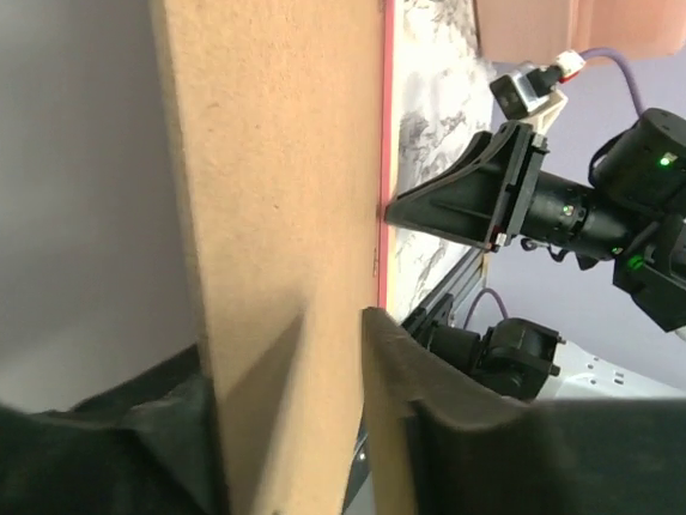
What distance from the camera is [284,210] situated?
0.126 m

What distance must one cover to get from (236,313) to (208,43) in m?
0.052

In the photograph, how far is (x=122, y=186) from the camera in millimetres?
184

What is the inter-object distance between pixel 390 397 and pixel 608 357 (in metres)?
0.840

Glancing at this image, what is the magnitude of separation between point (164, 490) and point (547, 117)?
407 millimetres

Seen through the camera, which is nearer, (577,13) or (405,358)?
(405,358)

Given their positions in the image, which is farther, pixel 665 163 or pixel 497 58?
pixel 497 58

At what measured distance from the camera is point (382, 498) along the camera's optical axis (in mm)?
106

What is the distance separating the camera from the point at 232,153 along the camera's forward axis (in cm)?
9.0

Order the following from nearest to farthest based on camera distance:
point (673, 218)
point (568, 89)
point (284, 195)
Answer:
point (284, 195) < point (673, 218) < point (568, 89)

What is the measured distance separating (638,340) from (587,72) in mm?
428

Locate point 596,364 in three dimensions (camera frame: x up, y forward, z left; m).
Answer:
(-0.117, 0.511, -0.276)

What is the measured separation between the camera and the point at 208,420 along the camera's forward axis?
0.285 feet

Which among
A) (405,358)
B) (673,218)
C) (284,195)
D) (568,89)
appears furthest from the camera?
(568,89)

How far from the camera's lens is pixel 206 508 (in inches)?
3.32

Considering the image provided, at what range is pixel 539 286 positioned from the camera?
0.816m

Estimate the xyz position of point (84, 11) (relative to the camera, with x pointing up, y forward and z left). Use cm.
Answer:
(8.5, 15.9, 9.0)

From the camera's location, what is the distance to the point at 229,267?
0.093 metres

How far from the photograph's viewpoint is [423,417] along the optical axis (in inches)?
2.55

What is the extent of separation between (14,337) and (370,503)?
0.457 metres

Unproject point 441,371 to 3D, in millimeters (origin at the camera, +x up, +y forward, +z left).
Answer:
(-22, 91, -19)

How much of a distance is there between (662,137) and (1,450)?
406mm
